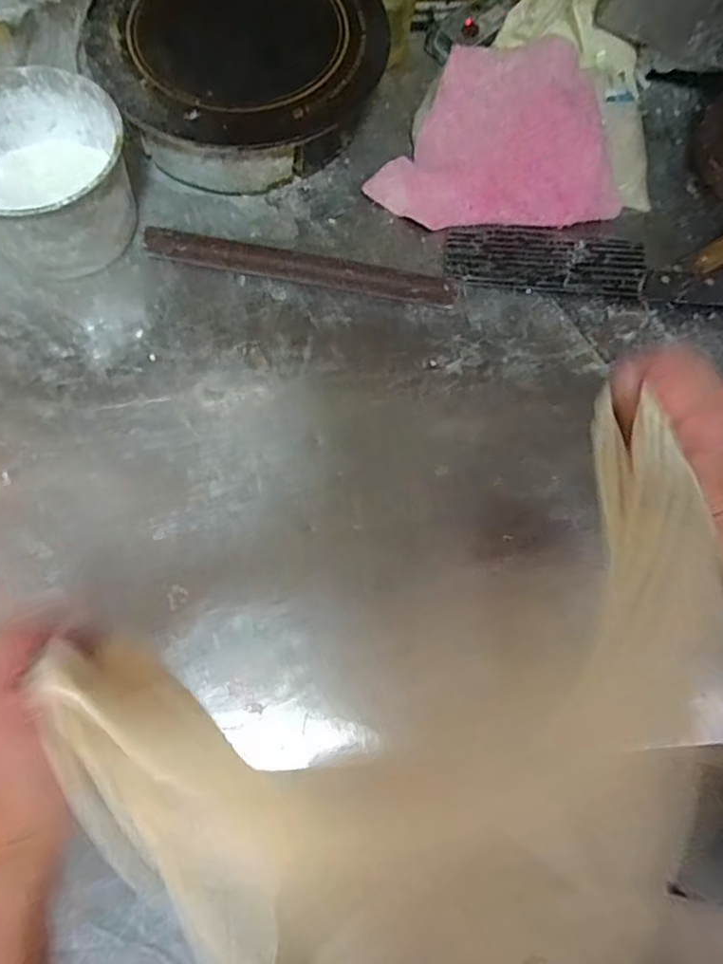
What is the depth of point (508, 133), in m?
0.541
